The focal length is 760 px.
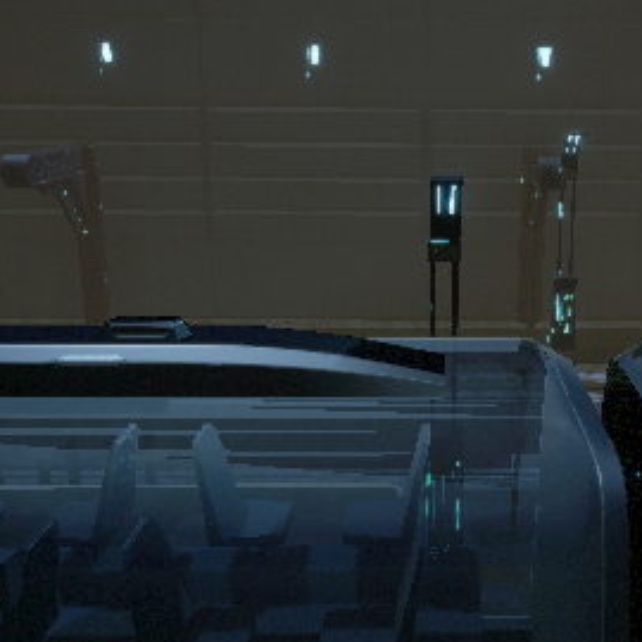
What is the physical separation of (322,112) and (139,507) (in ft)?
50.8

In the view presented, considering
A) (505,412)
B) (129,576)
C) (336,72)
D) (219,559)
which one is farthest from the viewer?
(336,72)

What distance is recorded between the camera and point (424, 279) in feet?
70.3

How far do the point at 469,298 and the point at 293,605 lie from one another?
16.6 metres

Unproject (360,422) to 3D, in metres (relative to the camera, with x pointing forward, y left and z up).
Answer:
(15.55, -0.87, -1.95)

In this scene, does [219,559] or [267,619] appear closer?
[267,619]

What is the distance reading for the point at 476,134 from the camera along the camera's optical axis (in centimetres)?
1976

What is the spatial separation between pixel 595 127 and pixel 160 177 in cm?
1194

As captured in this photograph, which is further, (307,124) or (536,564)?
(307,124)

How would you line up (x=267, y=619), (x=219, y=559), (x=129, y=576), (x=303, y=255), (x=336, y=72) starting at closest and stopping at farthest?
(x=129, y=576) → (x=267, y=619) → (x=219, y=559) → (x=336, y=72) → (x=303, y=255)

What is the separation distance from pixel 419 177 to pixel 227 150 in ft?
17.2

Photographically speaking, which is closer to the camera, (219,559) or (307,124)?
(219,559)

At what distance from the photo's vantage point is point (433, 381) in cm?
444

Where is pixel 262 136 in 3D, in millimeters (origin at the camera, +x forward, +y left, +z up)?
(20651, 1485, 5031)

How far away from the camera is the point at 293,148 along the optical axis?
812 inches

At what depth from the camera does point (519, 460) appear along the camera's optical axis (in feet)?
44.7

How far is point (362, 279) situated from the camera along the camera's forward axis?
21.7 metres

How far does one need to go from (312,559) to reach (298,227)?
16.0 m

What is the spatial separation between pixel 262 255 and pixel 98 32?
23.9 ft

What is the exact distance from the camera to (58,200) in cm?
2030

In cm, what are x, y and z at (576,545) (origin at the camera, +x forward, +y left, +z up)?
(447, -152, -132)

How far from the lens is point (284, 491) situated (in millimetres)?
6283

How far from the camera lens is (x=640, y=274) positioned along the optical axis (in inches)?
806
